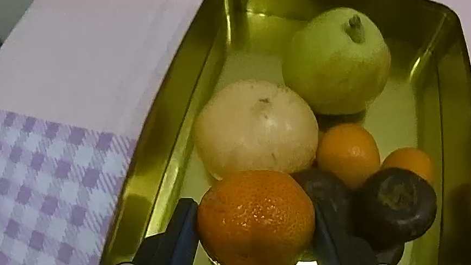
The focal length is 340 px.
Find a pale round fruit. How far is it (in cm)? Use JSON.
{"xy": [253, 124], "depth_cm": 15.9}
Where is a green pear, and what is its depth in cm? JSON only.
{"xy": [338, 57], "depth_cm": 16.6}
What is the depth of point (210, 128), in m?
0.165
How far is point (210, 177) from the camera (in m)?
0.196
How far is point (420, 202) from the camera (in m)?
0.135
